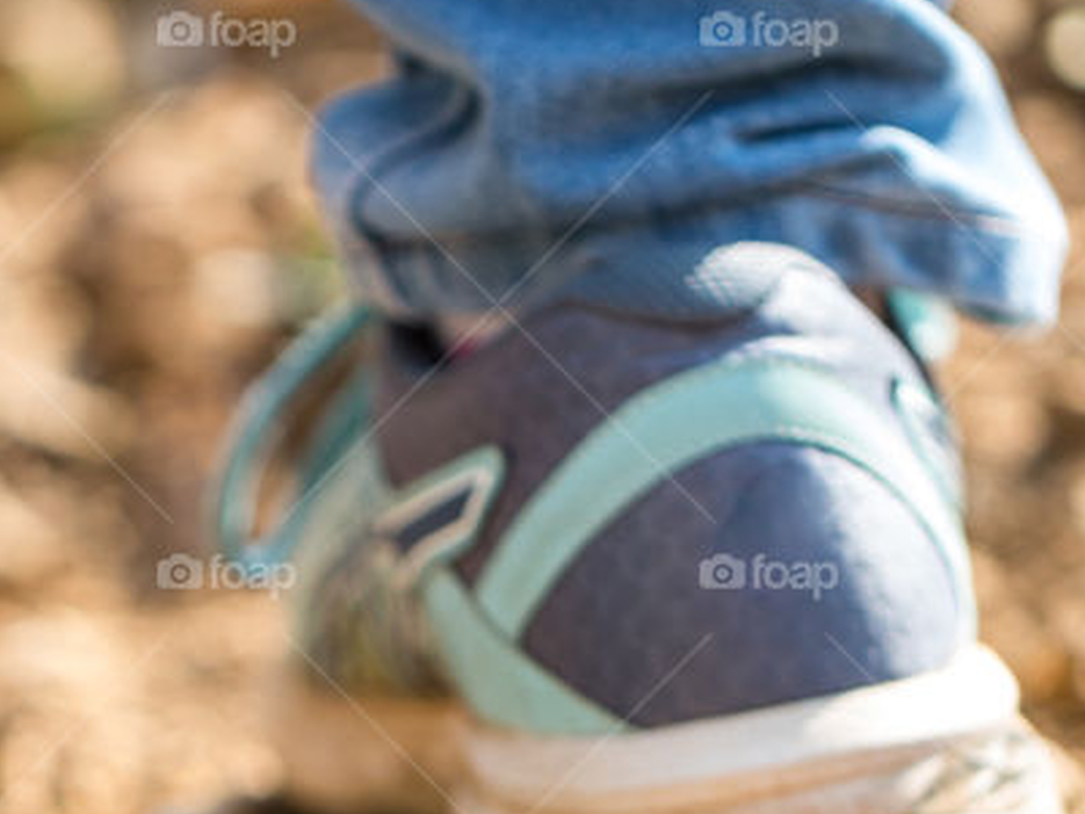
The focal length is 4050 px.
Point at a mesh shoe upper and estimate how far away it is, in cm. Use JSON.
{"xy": [633, 511], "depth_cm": 59.3}
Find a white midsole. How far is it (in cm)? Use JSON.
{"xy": [679, 785], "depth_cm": 58.2}
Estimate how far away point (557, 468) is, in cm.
60.5
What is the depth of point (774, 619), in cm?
57.9
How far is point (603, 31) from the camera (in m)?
0.598
